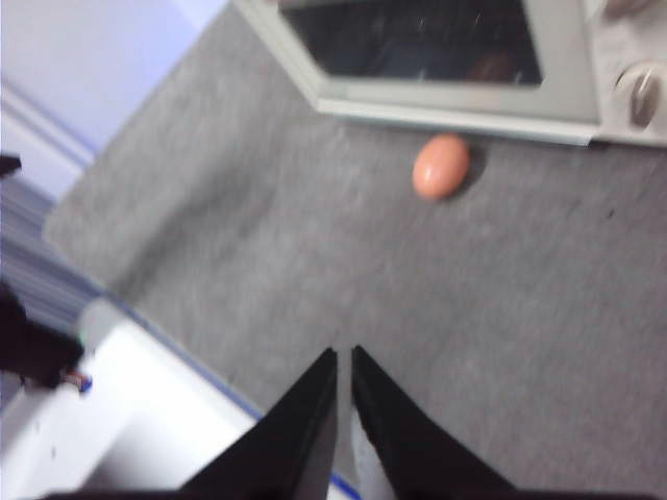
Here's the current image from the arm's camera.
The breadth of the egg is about 44 mm.
